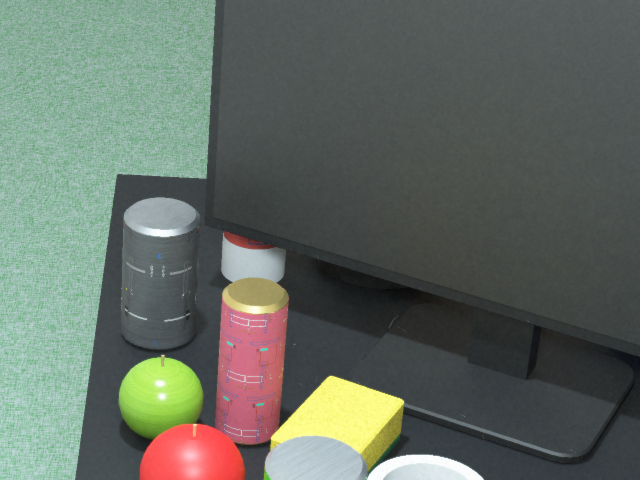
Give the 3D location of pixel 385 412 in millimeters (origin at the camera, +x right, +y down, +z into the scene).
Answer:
(53, 140, 1589)

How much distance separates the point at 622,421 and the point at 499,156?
259 millimetres

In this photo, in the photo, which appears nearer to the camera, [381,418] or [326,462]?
[326,462]

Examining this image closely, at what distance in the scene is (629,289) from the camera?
63.25 inches

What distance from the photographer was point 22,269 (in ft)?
10.500

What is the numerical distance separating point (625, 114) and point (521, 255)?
164 mm

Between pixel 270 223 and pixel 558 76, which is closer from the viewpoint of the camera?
pixel 558 76

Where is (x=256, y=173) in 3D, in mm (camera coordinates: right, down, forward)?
(-56, -59, 1722)

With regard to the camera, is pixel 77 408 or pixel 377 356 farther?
pixel 77 408

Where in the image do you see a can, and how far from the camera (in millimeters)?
(159, 273), 1674 millimeters

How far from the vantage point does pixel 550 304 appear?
1.646 meters

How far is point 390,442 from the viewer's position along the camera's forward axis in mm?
1604

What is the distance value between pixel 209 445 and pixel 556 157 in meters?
0.370

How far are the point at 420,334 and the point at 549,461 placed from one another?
0.648ft

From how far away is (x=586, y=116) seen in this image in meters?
1.557

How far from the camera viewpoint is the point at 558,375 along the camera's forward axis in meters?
1.712

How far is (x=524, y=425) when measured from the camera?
64.60 inches

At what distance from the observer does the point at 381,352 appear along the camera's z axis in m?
1.724
